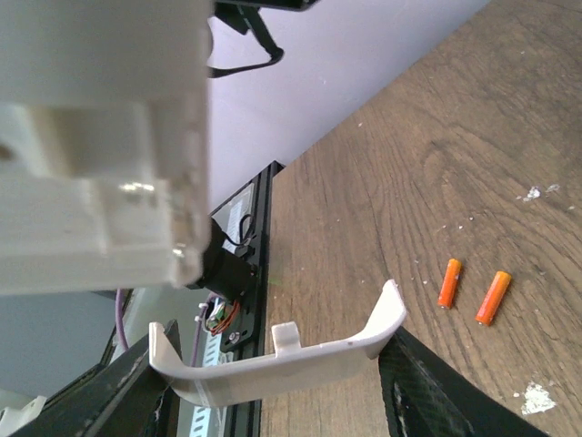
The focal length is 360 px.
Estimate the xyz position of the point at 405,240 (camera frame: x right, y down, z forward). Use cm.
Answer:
(12.1, 2.3, 36.9)

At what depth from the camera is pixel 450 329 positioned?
0.283m

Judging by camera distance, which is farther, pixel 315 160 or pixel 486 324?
pixel 315 160

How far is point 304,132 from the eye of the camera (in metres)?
0.711

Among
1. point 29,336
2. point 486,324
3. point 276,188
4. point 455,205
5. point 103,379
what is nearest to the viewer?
point 103,379

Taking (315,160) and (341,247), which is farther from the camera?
(315,160)

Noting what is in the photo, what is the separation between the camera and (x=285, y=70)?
0.632m

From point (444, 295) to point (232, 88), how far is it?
527mm

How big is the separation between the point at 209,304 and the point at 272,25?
0.471 m

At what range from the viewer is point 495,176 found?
333 mm

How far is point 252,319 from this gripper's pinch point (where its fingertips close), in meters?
0.393

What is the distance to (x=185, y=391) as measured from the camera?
0.269 feet

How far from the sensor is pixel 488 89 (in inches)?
15.95

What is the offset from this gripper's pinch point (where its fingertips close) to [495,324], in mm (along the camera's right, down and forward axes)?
(151, 44, 166)

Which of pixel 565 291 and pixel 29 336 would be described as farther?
pixel 29 336

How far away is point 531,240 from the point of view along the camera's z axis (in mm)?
276

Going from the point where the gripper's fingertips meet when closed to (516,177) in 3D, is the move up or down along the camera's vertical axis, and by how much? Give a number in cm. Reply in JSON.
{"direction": "up", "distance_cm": 7.2}

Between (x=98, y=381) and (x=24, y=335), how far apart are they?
2541mm

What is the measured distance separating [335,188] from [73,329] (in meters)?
2.182

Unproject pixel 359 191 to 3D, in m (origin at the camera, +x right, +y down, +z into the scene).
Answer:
(0.094, -0.036, 0.475)

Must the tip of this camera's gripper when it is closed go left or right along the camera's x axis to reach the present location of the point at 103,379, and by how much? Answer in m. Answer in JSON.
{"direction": "left", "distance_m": 0.036}

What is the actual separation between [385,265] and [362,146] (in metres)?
0.226

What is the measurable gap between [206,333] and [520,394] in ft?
1.415

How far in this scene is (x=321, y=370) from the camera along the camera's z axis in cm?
8.3

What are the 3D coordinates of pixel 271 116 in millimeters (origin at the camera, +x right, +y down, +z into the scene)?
(-35, -199, 690)

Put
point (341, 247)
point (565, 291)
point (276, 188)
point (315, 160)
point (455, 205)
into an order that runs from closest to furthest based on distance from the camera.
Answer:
point (565, 291) → point (455, 205) → point (341, 247) → point (315, 160) → point (276, 188)

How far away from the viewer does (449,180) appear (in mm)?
371
